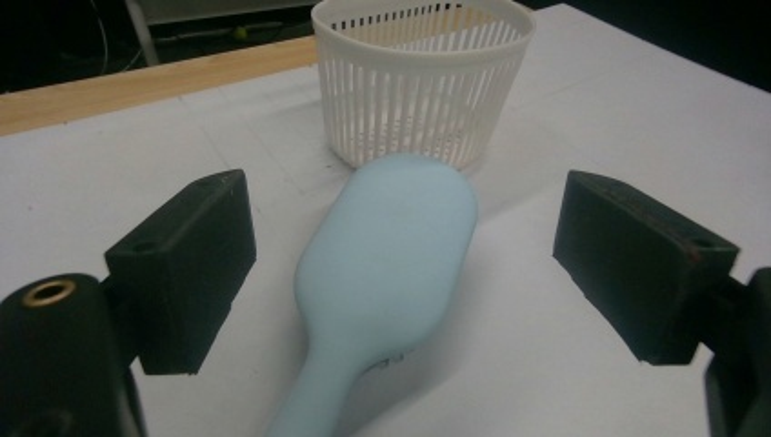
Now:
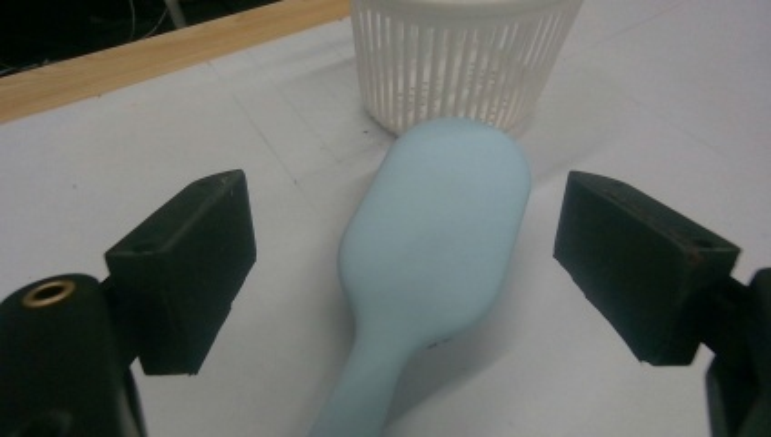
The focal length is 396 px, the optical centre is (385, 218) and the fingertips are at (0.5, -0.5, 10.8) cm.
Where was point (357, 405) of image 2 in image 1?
[305, 418]
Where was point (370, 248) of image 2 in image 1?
[325, 269]
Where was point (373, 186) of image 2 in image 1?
[332, 212]
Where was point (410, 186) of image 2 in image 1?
[366, 212]
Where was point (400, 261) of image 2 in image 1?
[354, 280]
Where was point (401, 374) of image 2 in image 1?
[350, 390]
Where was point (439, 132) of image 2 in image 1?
[395, 164]
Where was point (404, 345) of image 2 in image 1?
[355, 360]
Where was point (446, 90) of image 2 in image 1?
[403, 132]
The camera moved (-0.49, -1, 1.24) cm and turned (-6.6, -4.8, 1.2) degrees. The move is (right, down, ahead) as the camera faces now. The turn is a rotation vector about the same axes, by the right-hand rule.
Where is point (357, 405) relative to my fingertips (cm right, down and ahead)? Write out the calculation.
In image 1: (305, 418)
Lens distortion: small
Without the rotation = (305, 418) rotated by (6.6, 4.8, -1.2) degrees = (346, 363)
Shift in y = 363 - 405 = -42 px
Pixels from centre = 363 - 218 = 145 px
Depth = (focal length · move down - pixels from centre · move ahead) / shift = (396 · (-1) - 145 · 1.24) / (-42) = (-396 - 179.8) / (-42) = -575.8 / (-42) = 13.7 cm
Right of the camera = (x - centre x) · depth / focal length = (357 - 385) · 13.7 / 396 = -1.0 cm
Down from the camera = (y - centre y) · depth / focal length = (405 - 218) · 13.7 / 396 = 6.5 cm
Offset = (right, down, depth) - fingertips = (-1.0, 6.5, 13.7) - (0.5, -0.5, 10.8) = (-1.5, 7.0, 2.9) cm
Is that point where the fingertips would close? no
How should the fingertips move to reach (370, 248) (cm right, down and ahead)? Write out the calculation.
In image 1: (325, 269)
Lens distortion: small
Without the rotation = (325, 269) rotated by (6.6, 4.8, -1.2) degrees = (360, 224)
Shift in y = 224 - 248 = -24 px
Pixels from centre = 224 - 218 = 6 px
Depth = (focal length · move down - pixels from centre · move ahead) / shift = (396 · (-1) - 6 · 1.24) / (-24) = (-396 - 7.44) / (-24) = -403.44 / (-24) = 16.8 cm
Right of the camera = (x - centre x) · depth / focal length = (370 - 385) · 16.8 / 396 = -0.6 cm
Down from the camera = (y - centre y) · depth / focal length = (248 - 218) · 16.8 / 396 = 1.3 cm
Offset = (right, down, depth) - fingertips = (-0.6, 1.3, 16.8) - (0.5, -0.5, 10.8) = (-1.1, 1.8, 6.0) cm
Is that point where the fingertips would close? no
